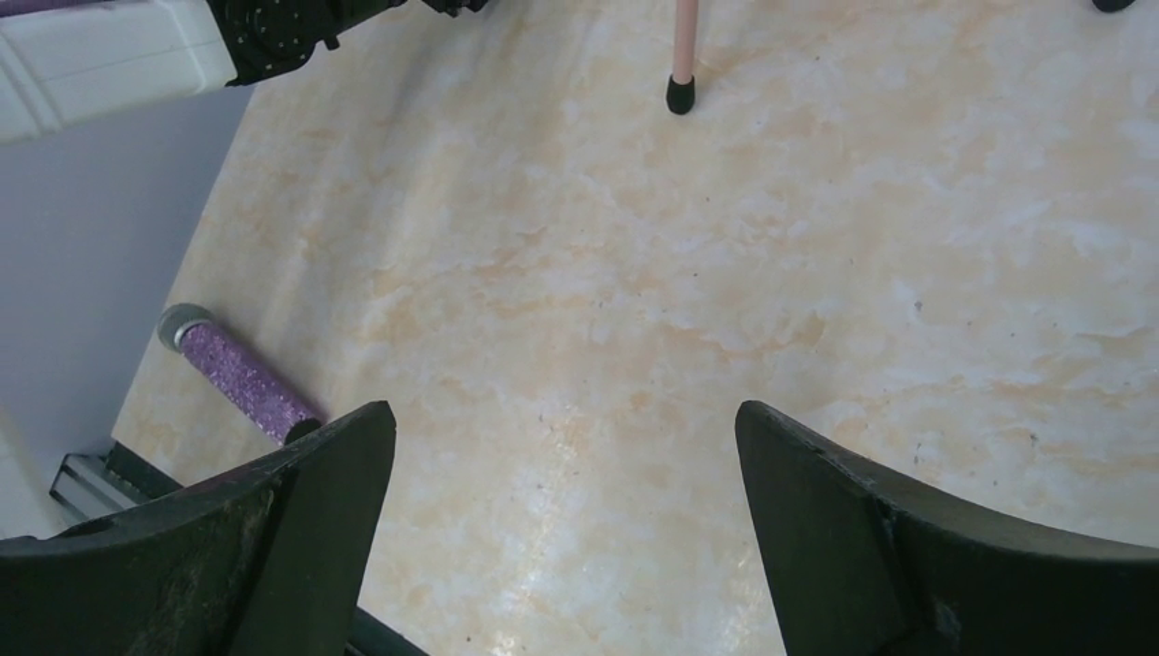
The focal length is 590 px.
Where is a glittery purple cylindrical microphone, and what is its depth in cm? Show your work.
Pixel: (263, 397)
Opposite edges: (222, 392), (253, 356)
Apparent span = √((253 − 222)² + (392 − 356)²) = 48 px
Actual span ≈ 4.0 cm
Depth = focal length × actual span ÷ apparent span = 590 × 4.0 ÷ 48 = 49.2 cm
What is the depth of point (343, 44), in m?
0.64
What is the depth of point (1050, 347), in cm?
29.1
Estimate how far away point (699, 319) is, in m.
0.38
